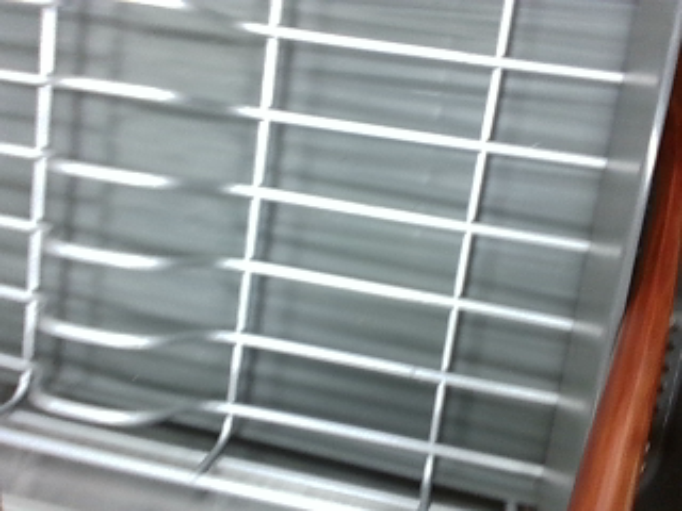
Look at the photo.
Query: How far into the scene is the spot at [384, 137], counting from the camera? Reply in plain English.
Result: I'd estimate 26.0cm.
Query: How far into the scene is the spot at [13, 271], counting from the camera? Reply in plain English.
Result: I'd estimate 30.2cm.
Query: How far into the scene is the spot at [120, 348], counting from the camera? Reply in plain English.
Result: I'd estimate 29.7cm.
